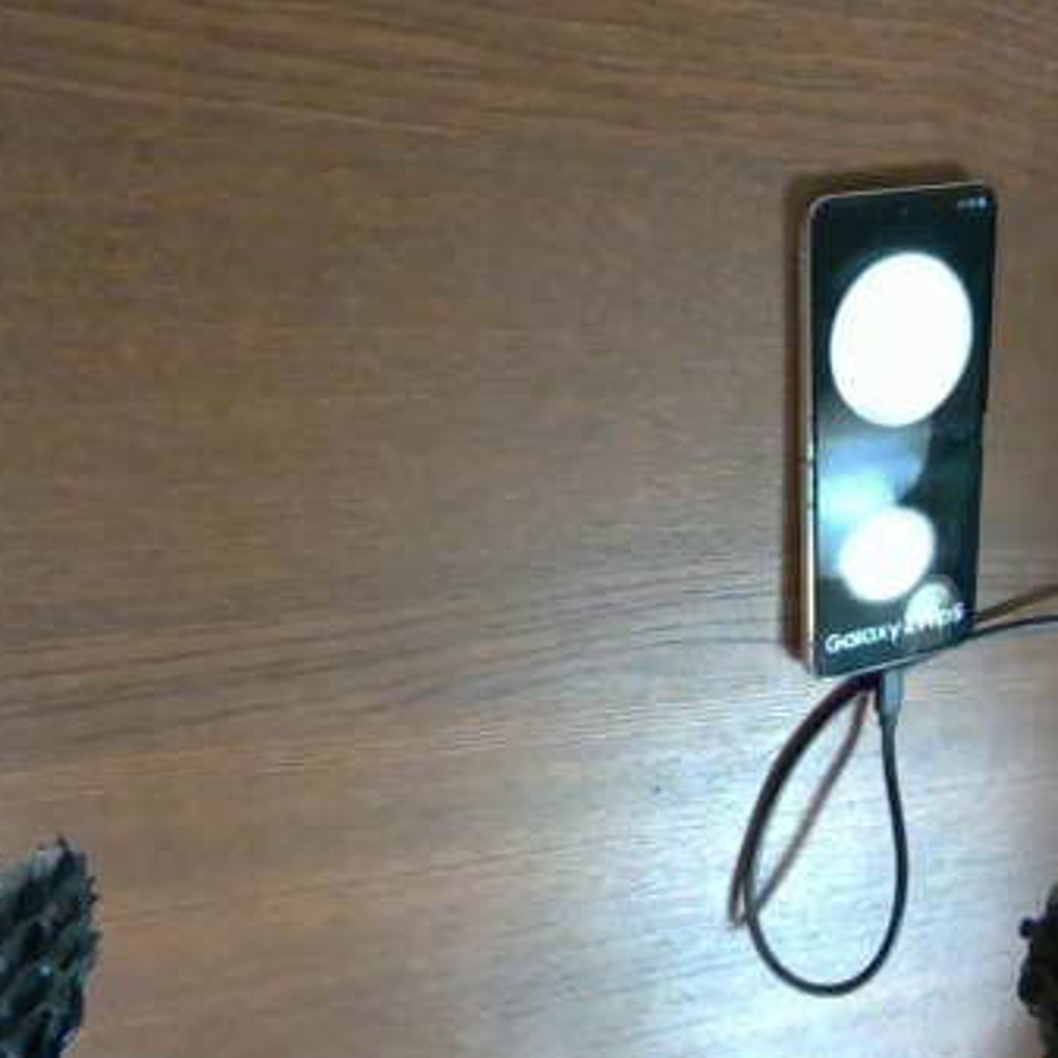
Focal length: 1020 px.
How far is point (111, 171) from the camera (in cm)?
24.8
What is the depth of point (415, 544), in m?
0.305
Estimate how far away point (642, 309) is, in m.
0.307
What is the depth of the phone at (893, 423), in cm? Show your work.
Physical size ≈ 16.4 cm
Edge pixels: (887, 665), (900, 188)
Apparent size = √((900 − 887)² + (665 − 188)²) = 477 px
Distance = focal length × physical size / apparent size = 1020 × 16.4 / 477 = 35.1 cm
